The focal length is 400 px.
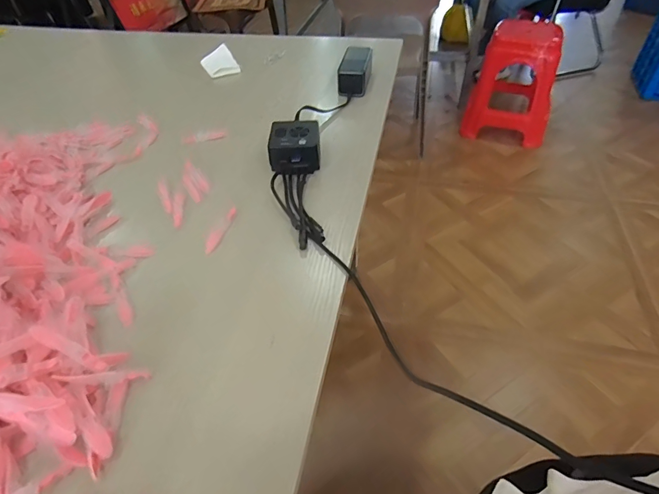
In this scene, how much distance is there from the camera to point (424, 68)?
164.3 cm

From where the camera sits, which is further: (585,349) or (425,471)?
(585,349)

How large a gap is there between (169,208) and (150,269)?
108 millimetres

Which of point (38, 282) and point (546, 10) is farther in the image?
point (546, 10)

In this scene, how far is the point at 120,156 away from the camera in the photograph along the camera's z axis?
645 millimetres

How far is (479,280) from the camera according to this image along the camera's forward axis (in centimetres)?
134.1

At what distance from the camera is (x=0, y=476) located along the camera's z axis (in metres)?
0.309

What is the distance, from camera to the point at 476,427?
3.443 ft

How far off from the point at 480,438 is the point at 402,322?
393mm

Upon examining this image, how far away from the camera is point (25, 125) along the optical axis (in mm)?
1190

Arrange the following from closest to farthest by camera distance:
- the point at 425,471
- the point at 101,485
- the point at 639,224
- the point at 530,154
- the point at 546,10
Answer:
1. the point at 101,485
2. the point at 425,471
3. the point at 639,224
4. the point at 530,154
5. the point at 546,10

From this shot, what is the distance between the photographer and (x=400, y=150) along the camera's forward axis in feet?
6.416

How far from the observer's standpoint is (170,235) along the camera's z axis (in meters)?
0.514

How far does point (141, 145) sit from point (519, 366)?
1.124 meters

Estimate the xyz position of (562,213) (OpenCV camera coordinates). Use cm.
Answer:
(91.5, -13.3, 155.8)

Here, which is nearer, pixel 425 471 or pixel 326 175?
pixel 326 175

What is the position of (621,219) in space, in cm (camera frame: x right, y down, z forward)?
(110.9, -10.3, 151.1)

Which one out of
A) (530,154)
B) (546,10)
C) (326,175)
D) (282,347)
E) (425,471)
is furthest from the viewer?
(546,10)

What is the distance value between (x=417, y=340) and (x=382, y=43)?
2.641 ft

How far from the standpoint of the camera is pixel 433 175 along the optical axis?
5.911ft

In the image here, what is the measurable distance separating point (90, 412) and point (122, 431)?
1.25 inches

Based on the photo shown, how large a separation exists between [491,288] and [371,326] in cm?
43.4

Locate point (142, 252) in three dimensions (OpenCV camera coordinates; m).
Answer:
(-0.233, 0.007, 0.494)
